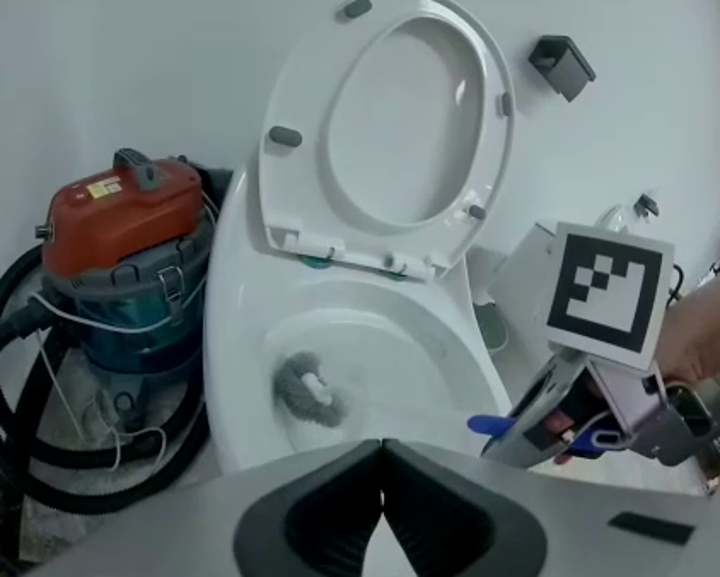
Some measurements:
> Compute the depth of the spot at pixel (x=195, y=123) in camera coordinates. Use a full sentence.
Relative to the camera, the spot at pixel (x=195, y=123) sits at a depth of 20.5 inches.
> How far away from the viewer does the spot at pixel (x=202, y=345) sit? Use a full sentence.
In this image, the depth of the spot at pixel (x=202, y=345) is roughly 20.2 inches.
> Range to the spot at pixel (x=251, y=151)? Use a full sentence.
The estimated depth of the spot at pixel (x=251, y=151) from the camera is 11.4 inches.
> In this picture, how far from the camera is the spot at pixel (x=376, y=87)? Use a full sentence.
The estimated depth of the spot at pixel (x=376, y=87) from the camera is 12.0 inches.
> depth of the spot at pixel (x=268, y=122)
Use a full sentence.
The spot at pixel (x=268, y=122) lies at roughly 10.6 inches from the camera.
